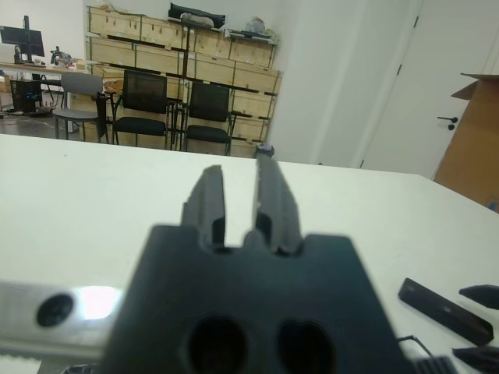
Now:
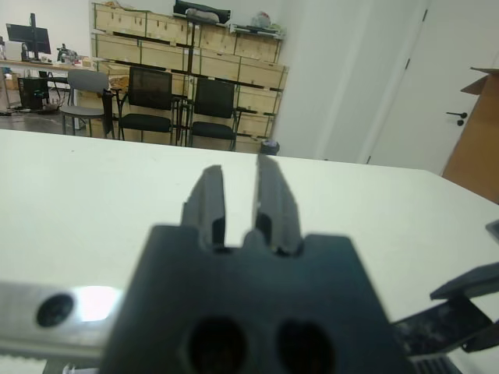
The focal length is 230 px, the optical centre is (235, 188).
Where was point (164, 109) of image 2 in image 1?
[159, 112]
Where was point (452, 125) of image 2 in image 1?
[443, 129]
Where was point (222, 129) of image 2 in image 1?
[217, 133]
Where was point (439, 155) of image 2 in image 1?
[430, 159]
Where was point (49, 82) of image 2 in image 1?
[42, 85]
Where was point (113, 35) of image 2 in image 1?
[107, 38]
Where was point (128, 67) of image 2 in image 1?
[122, 70]
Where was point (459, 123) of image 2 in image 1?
[450, 127]
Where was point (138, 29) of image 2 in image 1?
[133, 32]
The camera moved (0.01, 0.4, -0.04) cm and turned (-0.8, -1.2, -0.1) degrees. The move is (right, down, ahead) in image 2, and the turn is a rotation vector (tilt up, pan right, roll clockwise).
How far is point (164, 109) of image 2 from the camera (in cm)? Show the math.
In image 1: (159, 112)
Lens distortion: small
With the camera's turn undone = (159, 112) rotated by (0.8, 1.2, 0.1) degrees = (164, 109)
Parallax in x = 164 − 164 = 0 px, too small to triangulate
Depth by eye ≈ 229.7 cm
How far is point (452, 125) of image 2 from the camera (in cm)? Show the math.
In image 1: (443, 129)
Lens distortion: small
With the camera's turn undone = (443, 129) rotated by (0.8, 1.2, 0.1) degrees = (453, 125)
Parallax in x = 453 − 452 = 1 px, too small to triangulate
Depth by eye ≈ 178.9 cm
